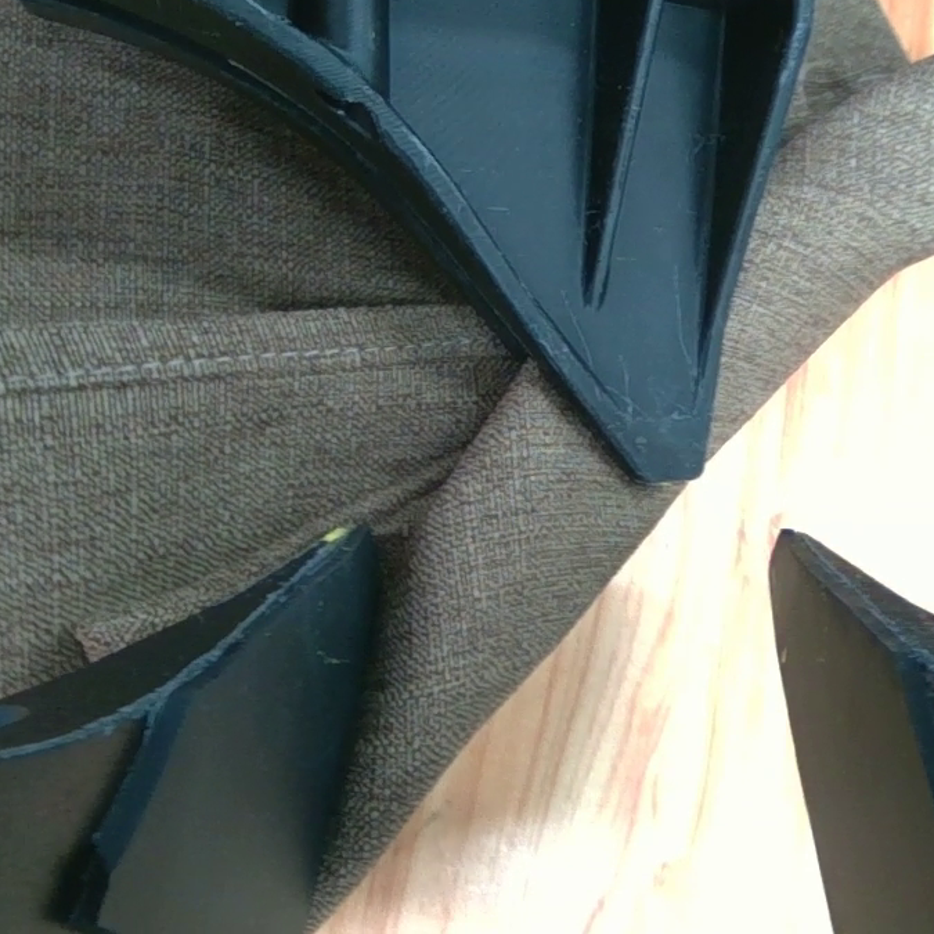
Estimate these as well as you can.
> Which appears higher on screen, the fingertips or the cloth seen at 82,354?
In the camera image, the cloth seen at 82,354 appears higher than the fingertips.
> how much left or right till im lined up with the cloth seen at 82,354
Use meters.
Roughly 0.081 meters to the left.
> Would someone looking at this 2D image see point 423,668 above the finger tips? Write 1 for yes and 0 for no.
0.
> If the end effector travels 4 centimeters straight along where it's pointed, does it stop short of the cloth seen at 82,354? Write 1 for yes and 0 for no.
0
